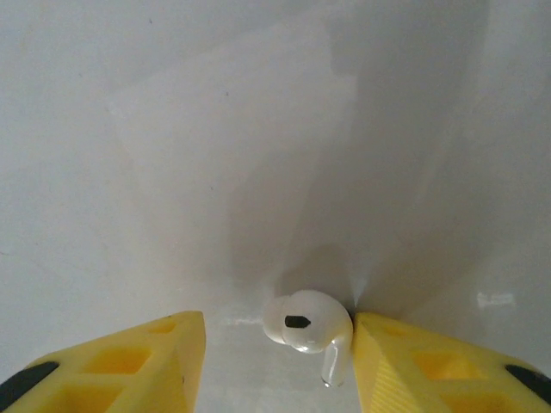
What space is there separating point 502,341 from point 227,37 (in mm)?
94

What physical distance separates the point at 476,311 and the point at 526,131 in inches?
1.66

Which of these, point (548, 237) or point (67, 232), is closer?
point (548, 237)

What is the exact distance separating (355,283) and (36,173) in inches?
3.99

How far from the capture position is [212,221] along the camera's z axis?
92 millimetres

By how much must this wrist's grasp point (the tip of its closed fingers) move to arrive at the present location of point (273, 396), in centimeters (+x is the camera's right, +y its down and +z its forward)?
(-0.2, 3.0, 1.8)

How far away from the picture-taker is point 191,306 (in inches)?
4.21

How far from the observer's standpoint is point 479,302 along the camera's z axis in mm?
78

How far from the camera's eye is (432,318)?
0.083 m

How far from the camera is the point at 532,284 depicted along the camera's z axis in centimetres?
7.3

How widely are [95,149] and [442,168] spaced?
89 millimetres

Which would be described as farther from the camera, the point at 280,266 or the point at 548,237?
the point at 280,266

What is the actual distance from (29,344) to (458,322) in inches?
6.63

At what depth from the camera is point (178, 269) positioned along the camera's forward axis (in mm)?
102

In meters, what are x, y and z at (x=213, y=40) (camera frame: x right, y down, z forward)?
(-0.013, -0.036, 0.073)

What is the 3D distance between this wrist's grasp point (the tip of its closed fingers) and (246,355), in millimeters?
23

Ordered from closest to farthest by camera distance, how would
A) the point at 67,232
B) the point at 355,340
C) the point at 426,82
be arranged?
1. the point at 426,82
2. the point at 355,340
3. the point at 67,232

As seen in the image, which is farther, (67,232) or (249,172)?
(67,232)

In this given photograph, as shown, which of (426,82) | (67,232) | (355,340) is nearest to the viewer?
(426,82)

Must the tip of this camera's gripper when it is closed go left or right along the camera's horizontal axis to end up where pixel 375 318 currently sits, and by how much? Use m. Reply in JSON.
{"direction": "right", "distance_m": 0.024}

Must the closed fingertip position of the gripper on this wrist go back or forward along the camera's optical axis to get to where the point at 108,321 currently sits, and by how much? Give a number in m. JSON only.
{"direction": "forward", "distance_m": 0.029}

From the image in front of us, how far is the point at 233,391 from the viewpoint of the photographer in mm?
117

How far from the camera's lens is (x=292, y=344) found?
8.2 cm

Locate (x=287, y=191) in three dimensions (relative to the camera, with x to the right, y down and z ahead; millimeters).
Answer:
(3, -4, 82)

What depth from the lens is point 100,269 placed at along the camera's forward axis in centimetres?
11.3

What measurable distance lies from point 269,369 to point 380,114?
8.4cm

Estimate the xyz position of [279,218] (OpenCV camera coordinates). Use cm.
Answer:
(0.1, 0.3, 8.5)
